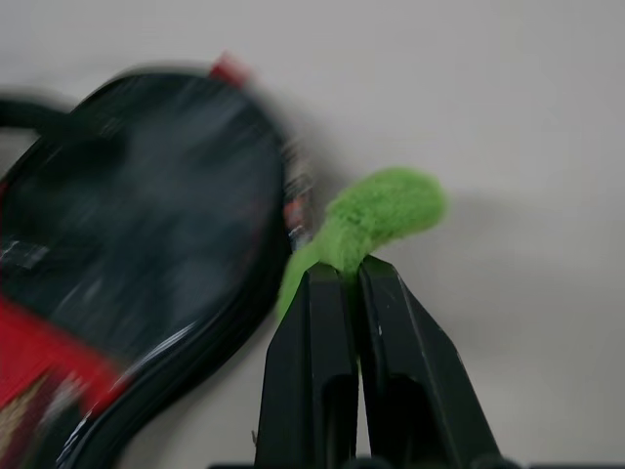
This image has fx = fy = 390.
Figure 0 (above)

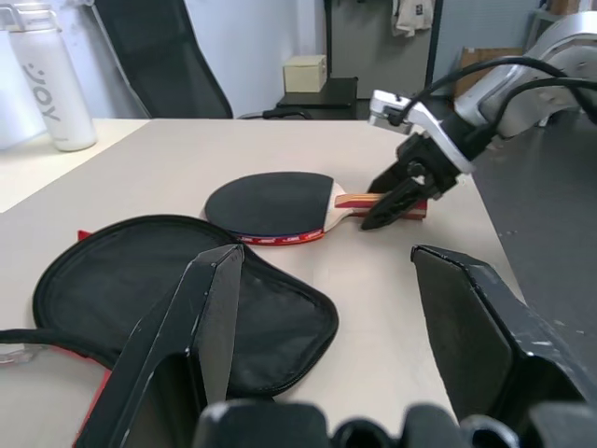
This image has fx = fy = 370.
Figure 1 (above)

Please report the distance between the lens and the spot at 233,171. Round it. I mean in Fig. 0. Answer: 0.17 m
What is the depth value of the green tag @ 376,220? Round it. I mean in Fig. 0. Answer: 0.09 m
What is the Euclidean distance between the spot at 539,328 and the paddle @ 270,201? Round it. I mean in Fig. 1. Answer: 0.42 m
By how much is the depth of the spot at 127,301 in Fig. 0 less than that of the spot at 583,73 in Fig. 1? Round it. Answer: 0.12 m
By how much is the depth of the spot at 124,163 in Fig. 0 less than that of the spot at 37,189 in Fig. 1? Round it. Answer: 0.38 m
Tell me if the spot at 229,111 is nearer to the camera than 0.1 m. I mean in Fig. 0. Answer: Nope
